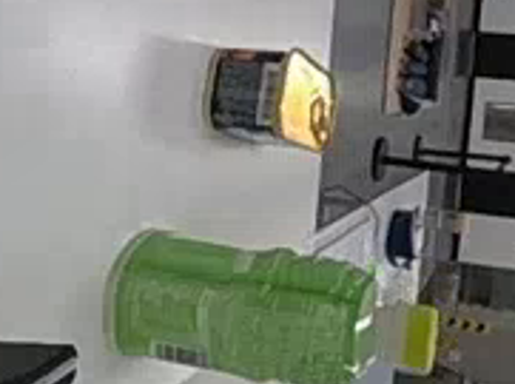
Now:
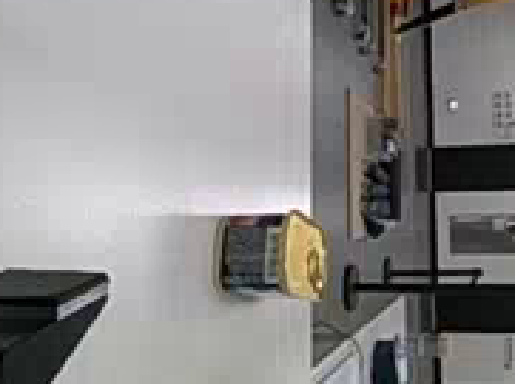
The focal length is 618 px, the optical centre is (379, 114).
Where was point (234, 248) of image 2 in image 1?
[227, 83]
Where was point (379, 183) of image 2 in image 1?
[418, 61]
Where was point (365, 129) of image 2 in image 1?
[409, 5]
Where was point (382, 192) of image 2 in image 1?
[420, 70]
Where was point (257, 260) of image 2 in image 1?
[251, 98]
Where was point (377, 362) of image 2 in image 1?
[392, 230]
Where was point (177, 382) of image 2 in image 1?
[154, 216]
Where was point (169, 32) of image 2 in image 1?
out of view
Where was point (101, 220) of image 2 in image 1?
[55, 23]
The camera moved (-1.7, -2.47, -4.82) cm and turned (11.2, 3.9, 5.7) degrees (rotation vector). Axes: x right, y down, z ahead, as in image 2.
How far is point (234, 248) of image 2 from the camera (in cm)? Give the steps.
Same point in image 1: (227, 83)
Lens distortion: small
Without the rotation = (227, 83) rotated by (-11.2, -3.9, -5.7) degrees = (183, 223)
Parallax in x = 183 − 234 = -51 px
Pixels from centre = 183 − 379 = -196 px
Depth = (focal length × move right − pixels from centre × move ahead) ÷ parallax = (618 × (-1.7) − (-196) × (-4.82)) ÷ (-51) = (-1050.6 − 944.72) ÷ (-51) = -1995.32 ÷ (-51) = 39.1 cm
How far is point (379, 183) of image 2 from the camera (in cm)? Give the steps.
Same point in image 1: (418, 61)
Lens distortion: small
Without the rotation = (418, 61) rotated by (-11.2, -3.9, -5.7) degrees = (376, 181)
Parallax in x = 376 − 379 = -3 px, too small to triangulate
Depth ≈ 492.8 cm
